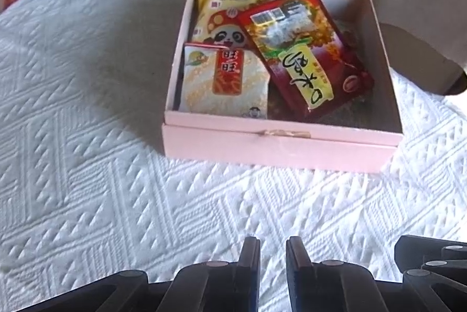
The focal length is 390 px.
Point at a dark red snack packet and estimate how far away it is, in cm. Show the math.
Pixel: (316, 73)
Edge pixels: (273, 0), (339, 107)
Size in pixels = √((339 − 273)² + (107 − 0)²) = 126 px
True size ≈ 12.6 cm
Depth = focal length × true size ÷ size in pixels = 390 × 12.6 ÷ 126 = 39.0 cm
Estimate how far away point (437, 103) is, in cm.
43.6
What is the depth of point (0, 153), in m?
0.311
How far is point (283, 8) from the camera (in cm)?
37.7
